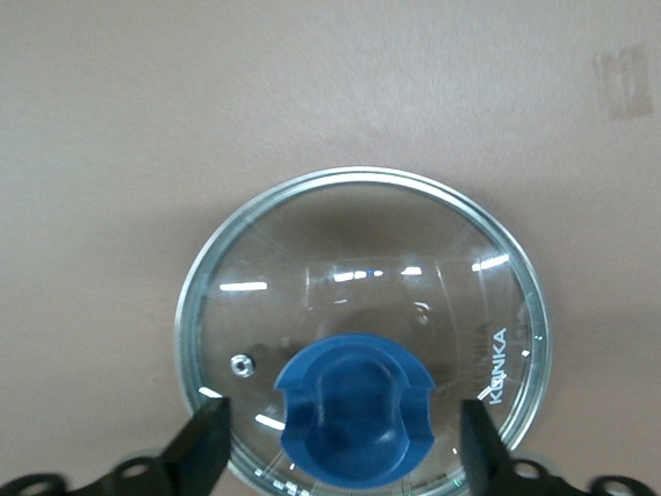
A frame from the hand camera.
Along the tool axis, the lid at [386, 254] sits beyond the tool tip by 0.04 m.
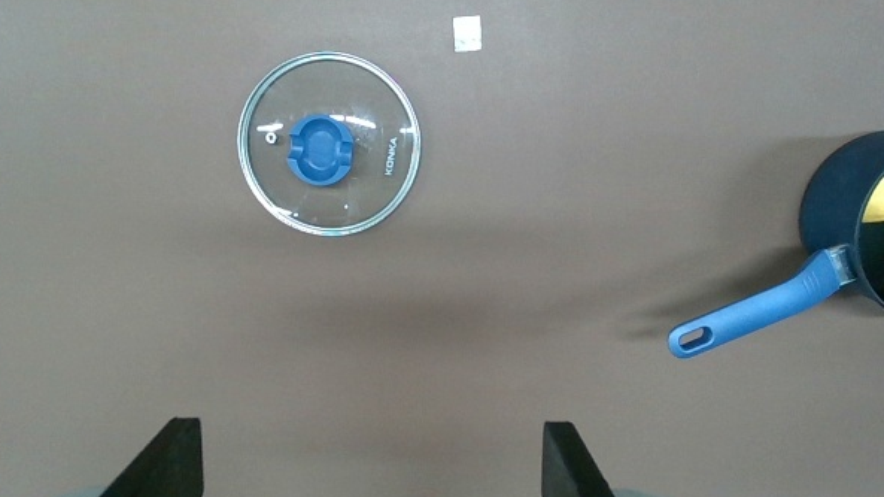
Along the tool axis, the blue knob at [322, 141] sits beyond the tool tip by 0.35 m.
